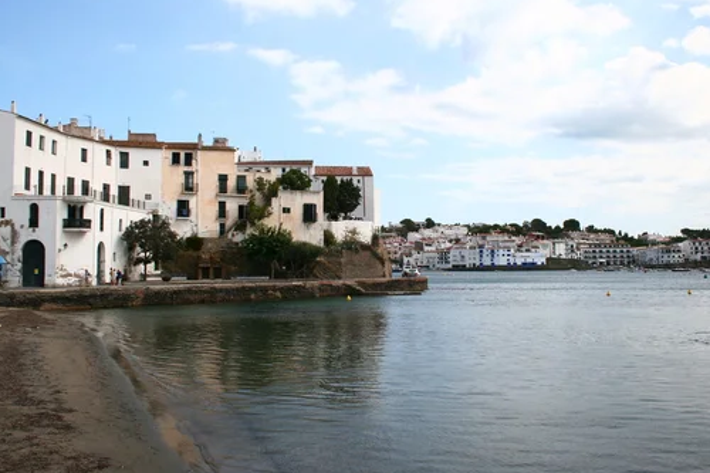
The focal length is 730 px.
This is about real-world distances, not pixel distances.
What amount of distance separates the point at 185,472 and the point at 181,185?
2479 inches

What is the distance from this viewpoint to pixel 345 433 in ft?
42.3

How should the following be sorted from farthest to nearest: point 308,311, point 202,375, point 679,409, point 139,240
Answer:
point 139,240, point 308,311, point 202,375, point 679,409

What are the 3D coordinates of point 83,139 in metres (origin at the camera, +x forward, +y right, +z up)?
(60.63, -22.78, 8.09)

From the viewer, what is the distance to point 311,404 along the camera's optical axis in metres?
15.5

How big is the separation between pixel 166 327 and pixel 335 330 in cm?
794

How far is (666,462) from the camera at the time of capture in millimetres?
11337

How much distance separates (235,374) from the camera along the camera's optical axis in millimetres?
19829

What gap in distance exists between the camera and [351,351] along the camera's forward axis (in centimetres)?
2570

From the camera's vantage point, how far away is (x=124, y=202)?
2644 inches

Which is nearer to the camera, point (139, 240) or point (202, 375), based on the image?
point (202, 375)

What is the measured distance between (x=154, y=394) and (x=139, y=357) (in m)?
7.41

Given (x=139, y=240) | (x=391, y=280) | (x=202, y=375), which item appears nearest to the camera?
(x=202, y=375)

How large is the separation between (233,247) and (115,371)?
5233 cm

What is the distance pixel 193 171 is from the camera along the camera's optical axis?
232ft

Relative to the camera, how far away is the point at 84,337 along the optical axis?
83.9 ft

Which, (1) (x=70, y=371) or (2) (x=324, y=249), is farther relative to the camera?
(2) (x=324, y=249)

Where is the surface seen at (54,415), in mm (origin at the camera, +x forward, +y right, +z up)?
(11465, -4713, -2805)

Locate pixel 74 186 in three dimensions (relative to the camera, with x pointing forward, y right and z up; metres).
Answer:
(58.94, -22.80, 4.04)

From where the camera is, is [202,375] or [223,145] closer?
[202,375]

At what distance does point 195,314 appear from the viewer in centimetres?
4310

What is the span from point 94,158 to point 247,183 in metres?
16.3

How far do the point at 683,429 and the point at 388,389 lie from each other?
6.75 meters
